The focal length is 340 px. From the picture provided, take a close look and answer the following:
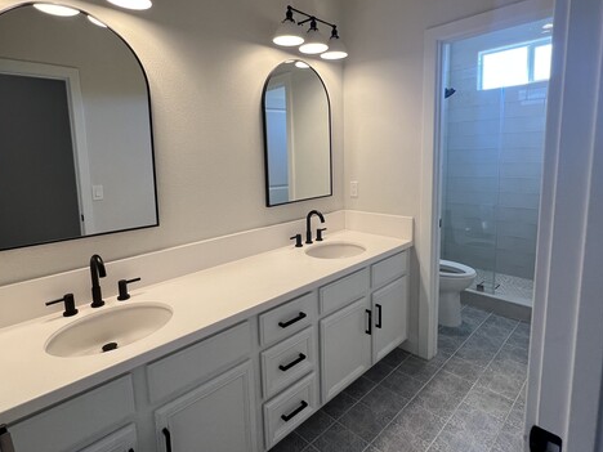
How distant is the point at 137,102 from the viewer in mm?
1433

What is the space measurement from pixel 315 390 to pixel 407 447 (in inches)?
19.8

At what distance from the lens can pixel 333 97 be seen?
7.74 feet

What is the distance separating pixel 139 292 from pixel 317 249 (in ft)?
3.60

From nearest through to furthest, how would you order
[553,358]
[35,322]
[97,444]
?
[553,358], [97,444], [35,322]

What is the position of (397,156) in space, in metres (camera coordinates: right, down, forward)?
(0.63, -0.47, 2.23)

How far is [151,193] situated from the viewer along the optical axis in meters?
1.54

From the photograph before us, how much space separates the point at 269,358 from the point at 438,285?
1.45 metres

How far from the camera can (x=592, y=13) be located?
448 millimetres

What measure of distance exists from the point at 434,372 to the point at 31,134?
247cm

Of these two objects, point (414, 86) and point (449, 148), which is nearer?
point (414, 86)

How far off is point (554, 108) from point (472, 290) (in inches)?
117

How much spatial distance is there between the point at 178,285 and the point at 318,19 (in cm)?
184

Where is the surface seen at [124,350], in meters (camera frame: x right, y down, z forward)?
(-0.56, 0.39, 1.07)

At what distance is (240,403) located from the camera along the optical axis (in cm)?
138

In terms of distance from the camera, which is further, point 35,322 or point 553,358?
point 35,322

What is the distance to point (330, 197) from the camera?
8.06 feet

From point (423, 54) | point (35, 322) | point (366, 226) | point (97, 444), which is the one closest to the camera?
point (97, 444)

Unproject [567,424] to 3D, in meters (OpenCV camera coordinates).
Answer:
(0.40, 0.30, 0.56)

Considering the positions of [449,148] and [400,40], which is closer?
[400,40]

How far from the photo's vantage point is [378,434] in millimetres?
1788

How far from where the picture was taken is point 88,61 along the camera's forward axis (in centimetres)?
130

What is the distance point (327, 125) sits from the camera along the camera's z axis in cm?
236
